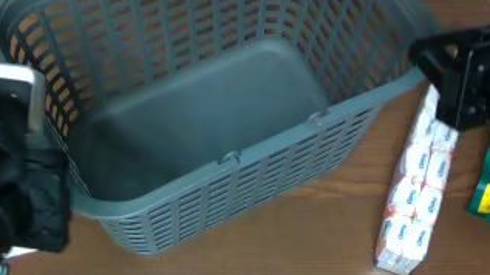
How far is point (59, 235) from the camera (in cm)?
51.1
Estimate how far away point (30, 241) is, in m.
0.519
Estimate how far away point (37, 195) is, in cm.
50.0
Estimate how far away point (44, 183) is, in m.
0.494
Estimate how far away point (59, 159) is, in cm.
50.6
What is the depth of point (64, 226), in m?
0.511
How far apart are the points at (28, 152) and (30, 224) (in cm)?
5.3
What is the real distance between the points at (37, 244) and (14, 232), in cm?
3.7
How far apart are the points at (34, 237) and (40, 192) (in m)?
0.038
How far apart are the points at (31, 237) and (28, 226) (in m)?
0.009
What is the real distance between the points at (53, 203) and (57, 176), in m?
0.021
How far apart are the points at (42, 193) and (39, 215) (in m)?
0.018
